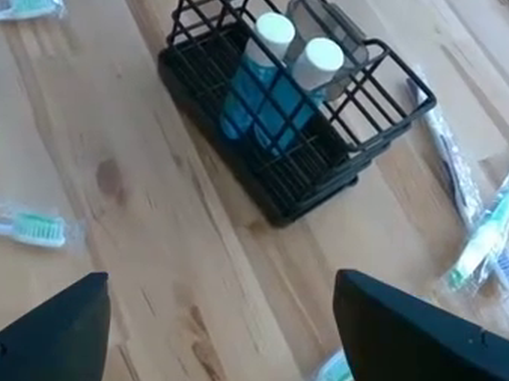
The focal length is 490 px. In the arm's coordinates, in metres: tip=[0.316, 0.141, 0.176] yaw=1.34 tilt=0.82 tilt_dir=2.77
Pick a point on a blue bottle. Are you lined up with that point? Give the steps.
Blue bottle: pixel (262, 89)
Where the gripper would land if lowered vertically: (156, 378)
Error right in the picture ≈ 0.050 m
Error up in the picture ≈ 0.150 m
Picture right, in the arm's axes = (cos(yaw), sin(yaw)) = (cos(1.34), sin(1.34)) = (0.229, 0.973)
Picture up, in the arm's axes = (-sin(yaw), cos(yaw)) = (-0.973, 0.229)
Move = error right × picture right + error up × picture up = 0.050 × (0.229, 0.973) + 0.150 × (-0.973, 0.229) = (-0.135, 0.083) m
Target = tip + move = (0.316, 0.141) + (-0.135, 0.083) = (0.181, 0.224) m
Length of the move = √((-0.135)² + 0.083²) = 0.158 m
Lined up (within 0.02 m)? 0.158 ≥ 0.02, so no
